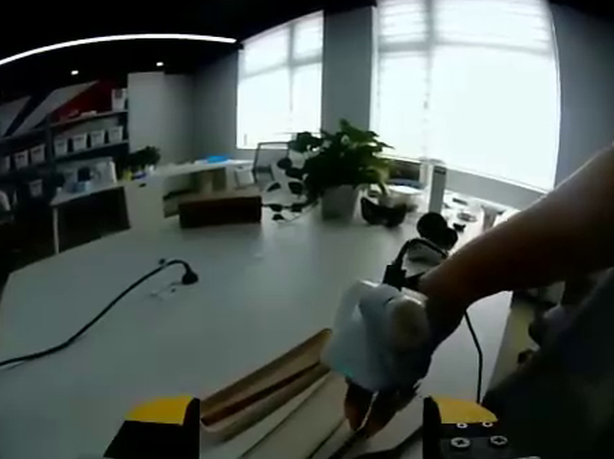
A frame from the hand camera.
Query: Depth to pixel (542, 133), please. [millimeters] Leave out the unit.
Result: 1746
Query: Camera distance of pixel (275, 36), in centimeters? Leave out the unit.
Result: 366.5
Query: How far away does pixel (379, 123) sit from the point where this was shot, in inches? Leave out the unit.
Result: 112.3
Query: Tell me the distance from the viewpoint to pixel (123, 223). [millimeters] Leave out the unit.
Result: 2855
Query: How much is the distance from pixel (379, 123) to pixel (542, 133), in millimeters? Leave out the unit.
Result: 1649
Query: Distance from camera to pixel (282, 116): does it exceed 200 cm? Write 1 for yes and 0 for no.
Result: 1
